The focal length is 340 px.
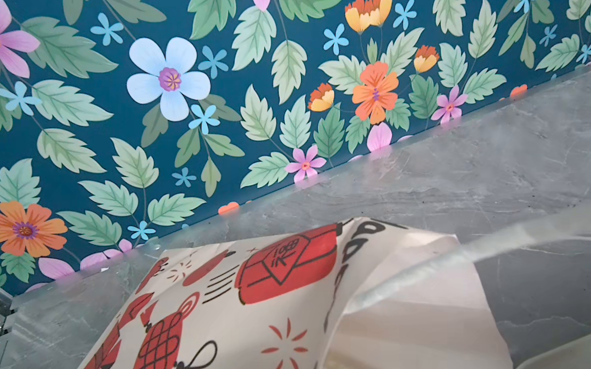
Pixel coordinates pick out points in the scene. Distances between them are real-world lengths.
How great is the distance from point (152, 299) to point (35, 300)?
0.354 metres

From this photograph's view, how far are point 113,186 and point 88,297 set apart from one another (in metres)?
0.136

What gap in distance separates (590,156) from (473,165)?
0.137m

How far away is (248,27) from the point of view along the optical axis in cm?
40.0

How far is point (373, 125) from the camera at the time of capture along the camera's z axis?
0.510 metres

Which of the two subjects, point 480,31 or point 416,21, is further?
point 480,31

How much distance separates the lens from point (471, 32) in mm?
475

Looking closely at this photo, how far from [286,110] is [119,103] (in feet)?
0.639

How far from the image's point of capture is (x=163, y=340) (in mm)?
170

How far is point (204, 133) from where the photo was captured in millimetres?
447

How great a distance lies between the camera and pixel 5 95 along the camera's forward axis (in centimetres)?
37.0

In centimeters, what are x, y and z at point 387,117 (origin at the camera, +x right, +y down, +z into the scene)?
(13.8, -9.2, 50.9)

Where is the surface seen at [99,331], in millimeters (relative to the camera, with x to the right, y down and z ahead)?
(-228, 162, 395)

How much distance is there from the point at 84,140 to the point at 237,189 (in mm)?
190

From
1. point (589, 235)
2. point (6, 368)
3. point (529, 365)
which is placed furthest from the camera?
point (6, 368)

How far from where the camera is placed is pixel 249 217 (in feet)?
1.550

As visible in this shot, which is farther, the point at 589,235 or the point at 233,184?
the point at 233,184

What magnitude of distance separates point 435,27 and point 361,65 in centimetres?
11.0

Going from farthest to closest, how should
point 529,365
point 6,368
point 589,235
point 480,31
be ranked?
point 480,31, point 6,368, point 589,235, point 529,365

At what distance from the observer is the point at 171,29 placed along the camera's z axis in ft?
1.250

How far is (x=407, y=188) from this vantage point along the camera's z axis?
0.439 m

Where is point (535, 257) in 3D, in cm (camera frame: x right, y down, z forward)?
(24.8, 7.1, 32.8)

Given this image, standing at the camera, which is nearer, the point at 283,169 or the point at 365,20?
the point at 365,20
